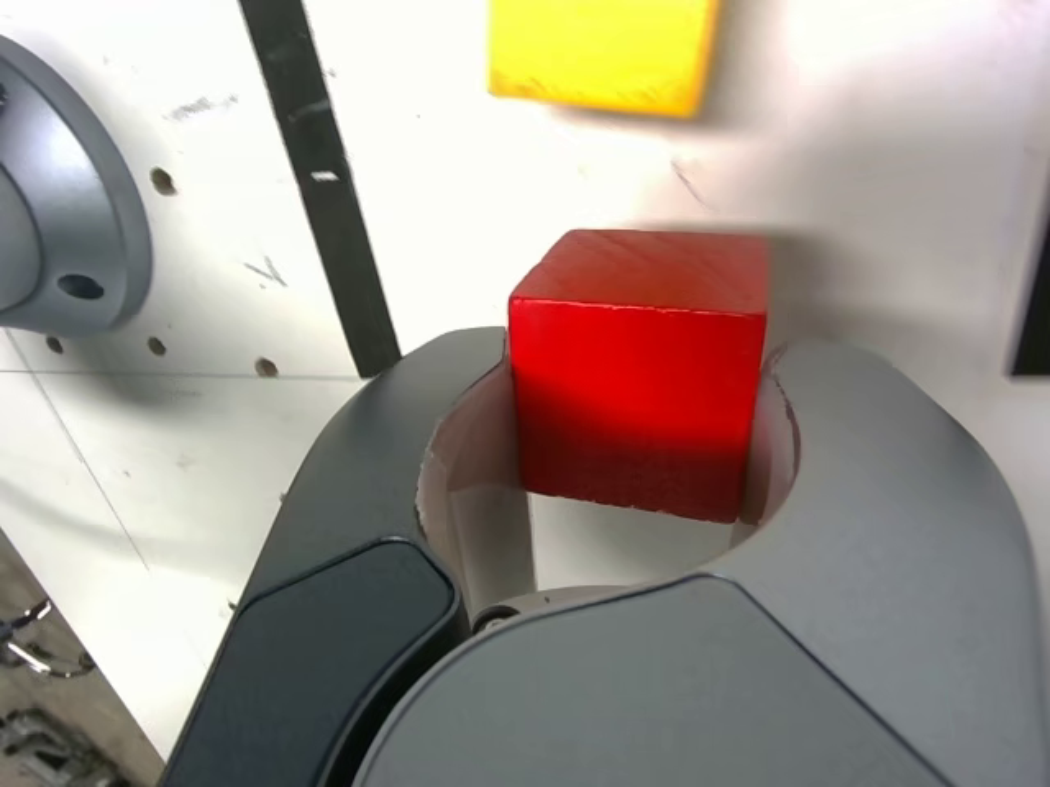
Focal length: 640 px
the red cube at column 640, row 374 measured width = 4cm
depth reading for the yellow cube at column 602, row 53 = 11cm
